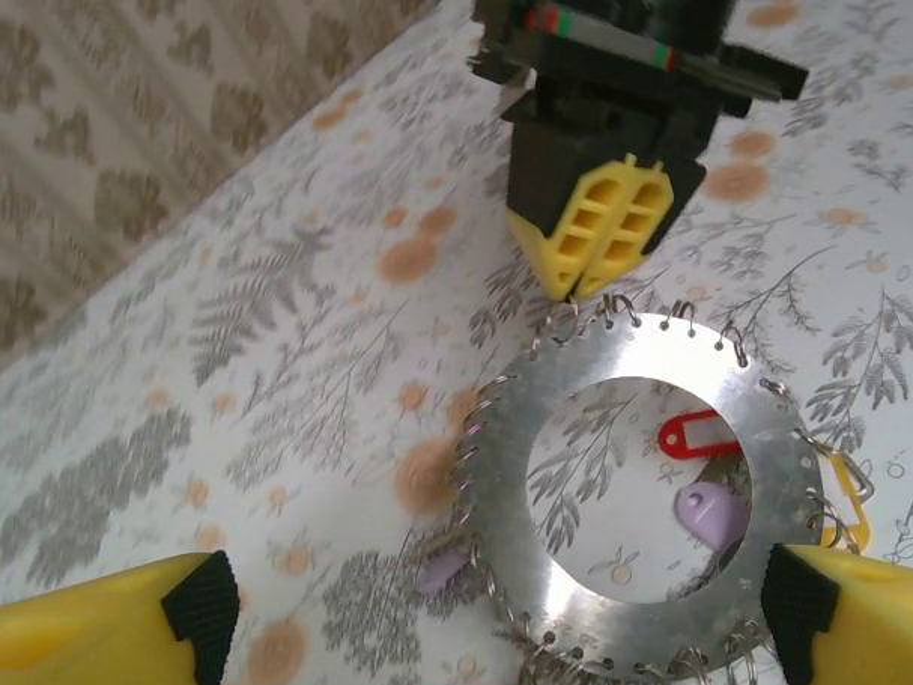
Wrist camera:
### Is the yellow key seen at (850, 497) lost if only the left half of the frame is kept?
yes

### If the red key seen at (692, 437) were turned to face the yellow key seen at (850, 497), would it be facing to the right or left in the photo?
right

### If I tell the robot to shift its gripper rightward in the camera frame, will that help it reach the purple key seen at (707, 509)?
yes

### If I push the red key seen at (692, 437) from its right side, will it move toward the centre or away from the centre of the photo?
toward the centre

